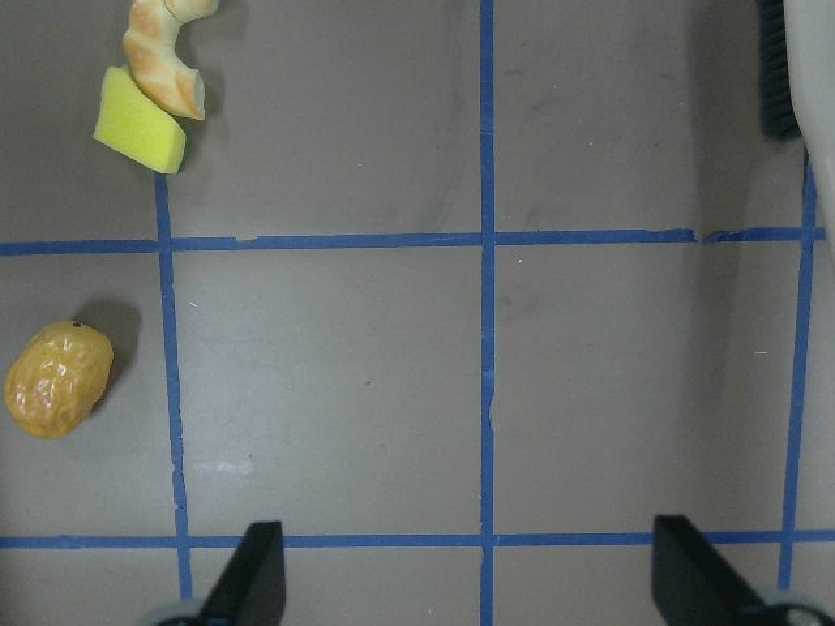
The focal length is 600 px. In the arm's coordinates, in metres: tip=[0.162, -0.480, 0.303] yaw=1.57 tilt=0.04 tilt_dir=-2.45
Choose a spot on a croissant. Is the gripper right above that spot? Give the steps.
Croissant: at (175, 85)
Going straight down, the gripper lands at: (448, 363)
Error right in the picture ≈ -0.186 m
Error up in the picture ≈ 0.202 m
Picture right, in the arm's axes = (cos(yaw), sin(yaw)) = (cos(1.57), sin(1.57)) = (0.001, 1.000)
Picture up, in the arm's axes = (-sin(yaw), cos(yaw)) = (-1.000, 0.001)
Move = error right × picture right + error up × picture up = -0.186 × (0.001, 1.000) + 0.202 × (-1.000, 0.001) = (-0.202, -0.186) m
New position = tip + move = (0.162, -0.480) + (-0.202, -0.186) = (-0.040, -0.666) m
Length of the move = √((-0.202)² + (-0.186)²) = 0.275 m
Lined up (within 0.02 m)? 0.275 ≥ 0.02, so no
